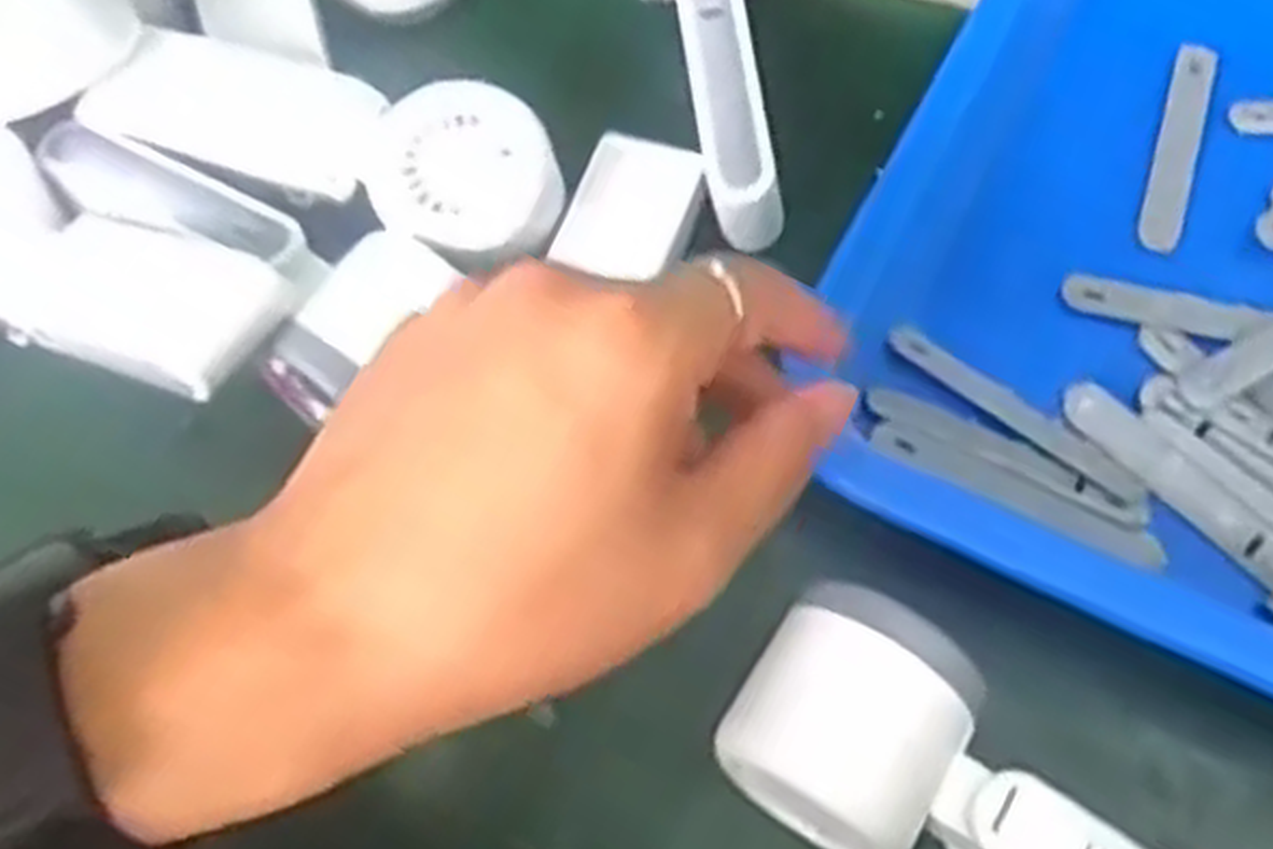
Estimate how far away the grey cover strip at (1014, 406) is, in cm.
43.1
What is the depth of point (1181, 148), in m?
0.49
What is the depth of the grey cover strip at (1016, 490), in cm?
41.0
